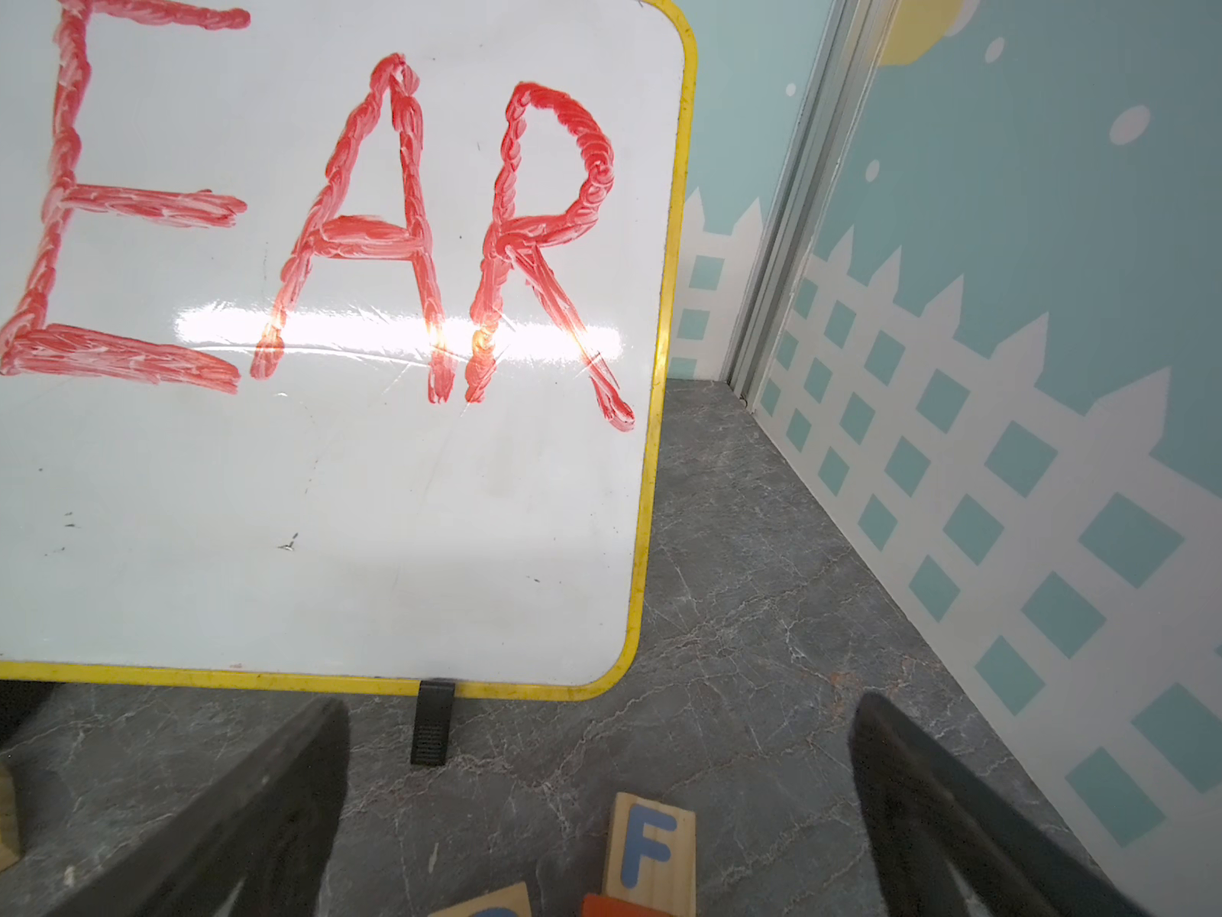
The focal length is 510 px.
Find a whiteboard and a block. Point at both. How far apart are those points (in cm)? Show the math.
Whiteboard: pixel (156, 513), depth ≈ 18.4 cm
Block: pixel (649, 876), depth ≈ 16.7 cm
Difference across the image ≈ 20.6 cm
Depth difference = 18.4 − 16.7 = 1.7 cm
Straight-line distance = √(difference across the image² + depth difference²) = √(20.6² + 1.7²) = 20.7 cm
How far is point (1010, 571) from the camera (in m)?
0.293
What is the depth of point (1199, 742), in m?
0.216
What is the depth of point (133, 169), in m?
0.185
